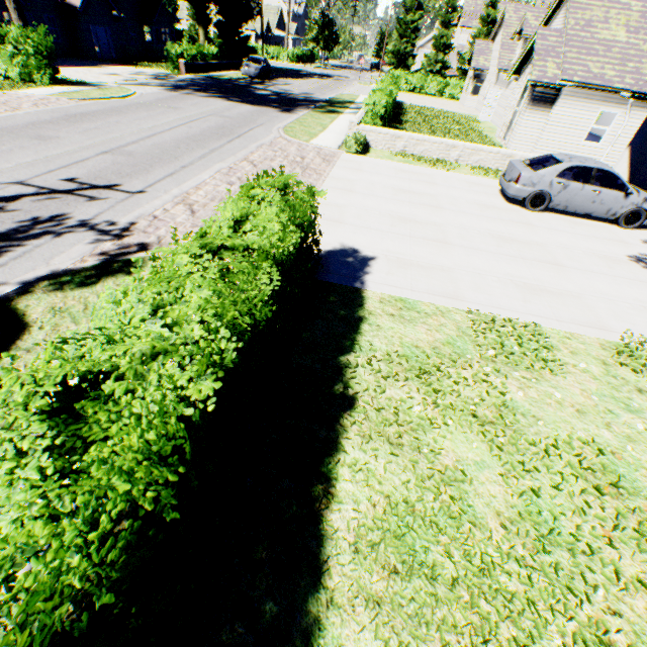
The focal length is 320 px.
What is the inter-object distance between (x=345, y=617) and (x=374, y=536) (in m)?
0.67

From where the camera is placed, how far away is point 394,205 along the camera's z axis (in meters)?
9.85

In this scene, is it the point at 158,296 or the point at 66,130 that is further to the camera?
the point at 66,130

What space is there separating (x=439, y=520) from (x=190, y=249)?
3.76 m

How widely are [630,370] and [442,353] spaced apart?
3.24m

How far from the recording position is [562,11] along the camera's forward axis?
60.8 ft

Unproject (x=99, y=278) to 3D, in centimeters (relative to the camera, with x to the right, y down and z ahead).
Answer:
(-376, -76, 543)

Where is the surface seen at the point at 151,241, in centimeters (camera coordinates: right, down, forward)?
(-352, -168, 661)

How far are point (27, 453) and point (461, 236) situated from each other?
928cm

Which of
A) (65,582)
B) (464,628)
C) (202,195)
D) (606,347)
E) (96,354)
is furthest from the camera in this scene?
(202,195)

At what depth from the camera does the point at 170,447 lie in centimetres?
186

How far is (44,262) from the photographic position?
5719mm

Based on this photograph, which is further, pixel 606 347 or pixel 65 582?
pixel 606 347

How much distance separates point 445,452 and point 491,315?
3.29 meters

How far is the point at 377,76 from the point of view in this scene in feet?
182

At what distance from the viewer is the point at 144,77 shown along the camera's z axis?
2373 centimetres

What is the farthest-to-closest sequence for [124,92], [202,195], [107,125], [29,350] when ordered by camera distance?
[124,92], [107,125], [202,195], [29,350]

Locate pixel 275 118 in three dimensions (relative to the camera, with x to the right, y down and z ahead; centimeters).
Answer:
(-266, -1133, 1791)

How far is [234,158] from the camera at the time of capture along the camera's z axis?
453 inches

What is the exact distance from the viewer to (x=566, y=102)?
54.9 feet

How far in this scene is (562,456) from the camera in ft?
13.2

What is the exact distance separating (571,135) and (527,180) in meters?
11.4

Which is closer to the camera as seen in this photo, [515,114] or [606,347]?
[606,347]
